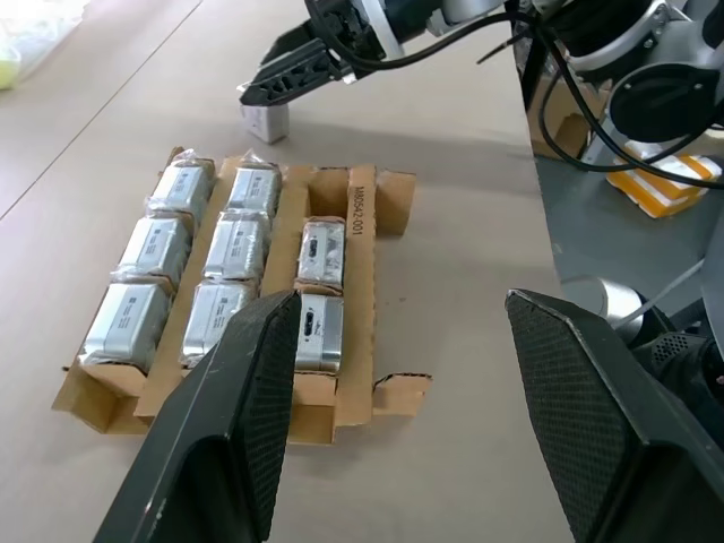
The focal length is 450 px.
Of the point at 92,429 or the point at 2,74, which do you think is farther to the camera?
the point at 2,74

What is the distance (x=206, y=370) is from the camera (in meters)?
0.07

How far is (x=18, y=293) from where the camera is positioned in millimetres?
260

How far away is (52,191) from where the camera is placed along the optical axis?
317mm

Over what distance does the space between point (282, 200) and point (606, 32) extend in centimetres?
23.3

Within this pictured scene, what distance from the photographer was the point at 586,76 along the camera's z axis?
0.31 meters

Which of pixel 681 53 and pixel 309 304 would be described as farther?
pixel 681 53

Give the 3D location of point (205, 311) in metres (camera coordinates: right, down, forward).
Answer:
(-0.073, 0.017, 0.208)

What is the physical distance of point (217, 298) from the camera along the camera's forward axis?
0.21m

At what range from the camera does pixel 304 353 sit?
201 millimetres

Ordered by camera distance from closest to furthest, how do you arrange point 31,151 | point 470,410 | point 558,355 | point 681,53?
1. point 558,355
2. point 470,410
3. point 681,53
4. point 31,151

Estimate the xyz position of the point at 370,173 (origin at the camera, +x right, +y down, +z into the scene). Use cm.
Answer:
(0.5, -6.7, 29.3)

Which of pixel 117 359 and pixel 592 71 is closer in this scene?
pixel 117 359

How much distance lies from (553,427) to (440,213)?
0.26m

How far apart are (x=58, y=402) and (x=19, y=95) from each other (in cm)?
33.2

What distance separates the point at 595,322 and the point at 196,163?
0.26 m

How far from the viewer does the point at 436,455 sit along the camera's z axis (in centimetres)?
21.6

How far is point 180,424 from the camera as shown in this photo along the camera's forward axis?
0.06 meters

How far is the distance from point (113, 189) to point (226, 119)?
115mm

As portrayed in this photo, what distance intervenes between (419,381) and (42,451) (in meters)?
0.18

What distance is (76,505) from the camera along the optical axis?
0.630ft

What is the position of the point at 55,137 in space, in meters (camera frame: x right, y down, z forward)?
(-0.248, -0.112, 0.355)

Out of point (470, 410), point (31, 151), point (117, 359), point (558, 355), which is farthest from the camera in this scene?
point (31, 151)
